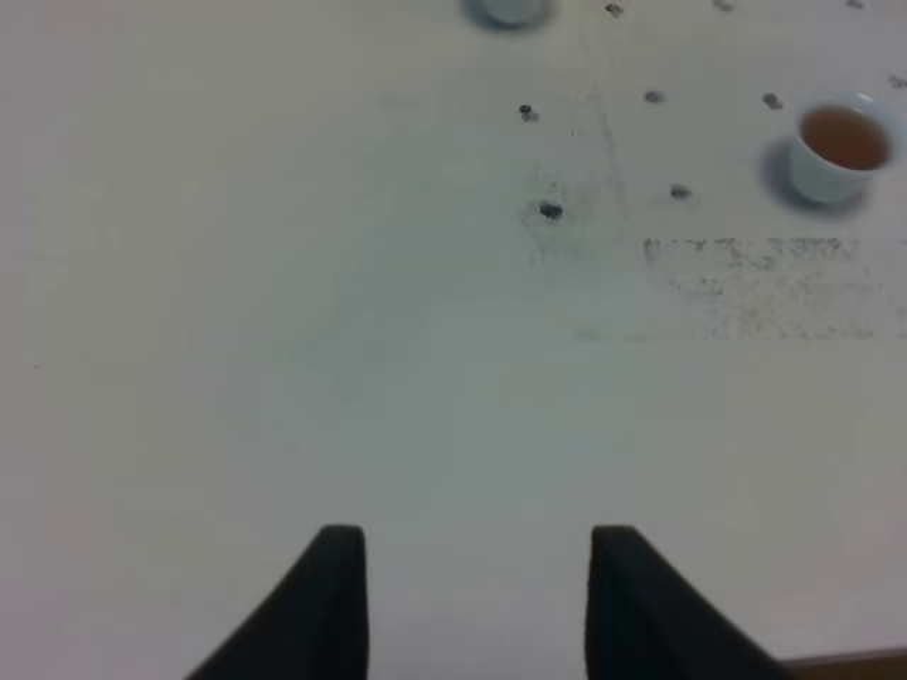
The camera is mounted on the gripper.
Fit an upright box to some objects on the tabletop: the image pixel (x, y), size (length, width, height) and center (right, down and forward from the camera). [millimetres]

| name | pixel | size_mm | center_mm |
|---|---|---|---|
| white cup | [821, 182] | [42, 35, 22] | [169, -78, 392] |

